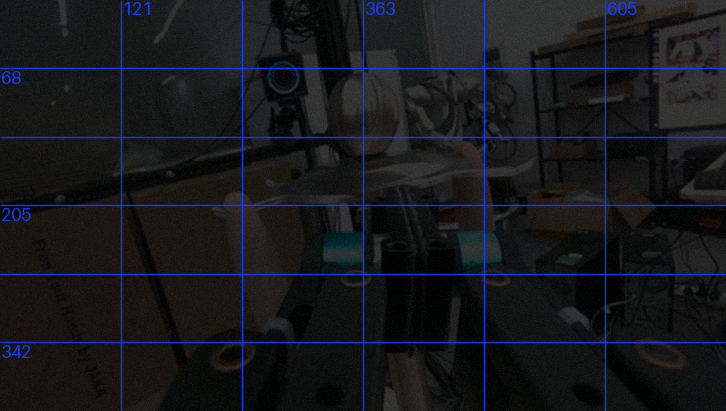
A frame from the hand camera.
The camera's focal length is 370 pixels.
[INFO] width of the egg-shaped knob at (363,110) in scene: 3.0 cm
